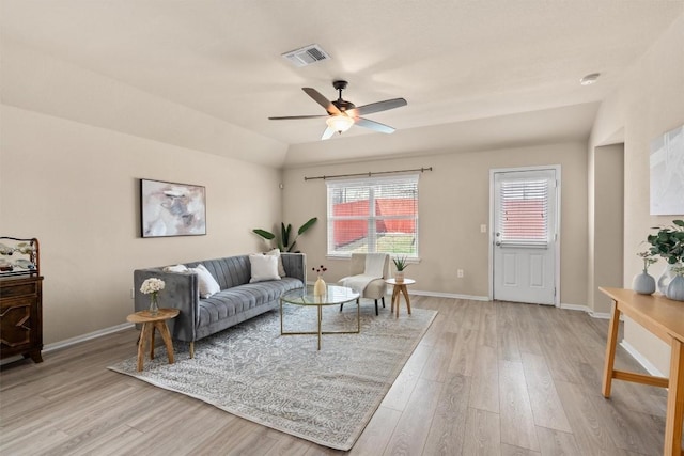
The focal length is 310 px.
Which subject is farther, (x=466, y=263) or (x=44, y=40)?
(x=466, y=263)

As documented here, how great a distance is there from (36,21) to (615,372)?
189 inches

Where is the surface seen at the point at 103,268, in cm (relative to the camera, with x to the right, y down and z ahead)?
(-278, 47, 366)

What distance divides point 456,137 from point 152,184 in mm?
4411

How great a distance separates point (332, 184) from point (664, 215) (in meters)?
4.76

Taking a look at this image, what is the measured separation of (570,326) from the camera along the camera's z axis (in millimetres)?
3832

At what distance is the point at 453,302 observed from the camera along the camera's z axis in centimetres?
495

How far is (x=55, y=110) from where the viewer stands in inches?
126

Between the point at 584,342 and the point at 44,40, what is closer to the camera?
the point at 44,40

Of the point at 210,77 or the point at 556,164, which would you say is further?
the point at 556,164

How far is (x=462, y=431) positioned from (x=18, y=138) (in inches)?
177

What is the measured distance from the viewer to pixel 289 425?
1.97 m

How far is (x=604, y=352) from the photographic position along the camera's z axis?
9.93 ft

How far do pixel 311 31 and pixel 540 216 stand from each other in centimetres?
423

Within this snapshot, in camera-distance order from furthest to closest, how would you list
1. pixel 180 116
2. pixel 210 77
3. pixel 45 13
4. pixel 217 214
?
pixel 217 214 > pixel 180 116 > pixel 210 77 > pixel 45 13

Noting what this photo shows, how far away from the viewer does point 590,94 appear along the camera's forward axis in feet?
12.0

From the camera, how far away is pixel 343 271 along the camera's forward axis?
622 cm

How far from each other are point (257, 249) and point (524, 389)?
15.9ft

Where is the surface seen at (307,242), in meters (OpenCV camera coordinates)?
(-0.72, 0.31, 6.55)

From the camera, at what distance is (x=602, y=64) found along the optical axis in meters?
2.91

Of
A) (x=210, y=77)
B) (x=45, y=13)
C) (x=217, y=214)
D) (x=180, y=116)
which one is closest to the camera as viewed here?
(x=45, y=13)

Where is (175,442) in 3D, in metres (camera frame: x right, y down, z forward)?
(-0.97, 1.25, 1.83)

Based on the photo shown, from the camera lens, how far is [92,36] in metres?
2.42
